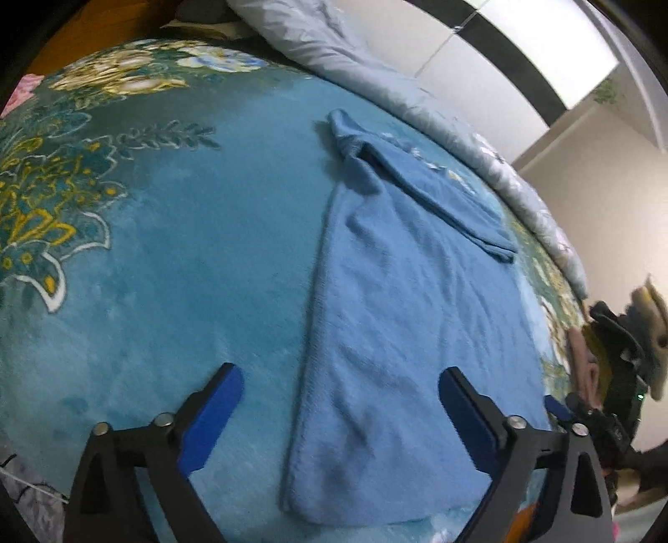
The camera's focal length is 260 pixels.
| farther-by the sleeve at (439, 196) vs pixel (191, 440) (meters) | 0.235 |
| camera range gap pixel (488, 123) over the floral blanket at (146, 251) (meters) | 1.222 |
| closer to viewer pixel (263, 474) vs pixel (206, 272) | pixel (263, 474) |
| nearest pick (pixel (199, 452), pixel (380, 439)) | pixel (199, 452) |
| pixel (375, 408) camera distance (meters) | 0.131 |
| the sleeve at (439, 196) distance from pixel (199, 452) (meters) | 0.342 |
| line length the floral blanket at (146, 251) to pixel (375, 408) (meters) | 0.152 |
| true distance pixel (206, 272) to pixel (263, 474) (meters) | 0.105 |
